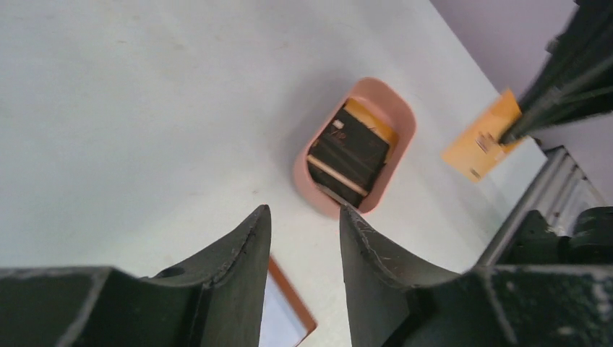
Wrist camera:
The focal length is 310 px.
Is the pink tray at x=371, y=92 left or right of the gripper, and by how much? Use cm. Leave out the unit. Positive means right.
8.7
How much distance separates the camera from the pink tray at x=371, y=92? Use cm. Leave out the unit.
41.5
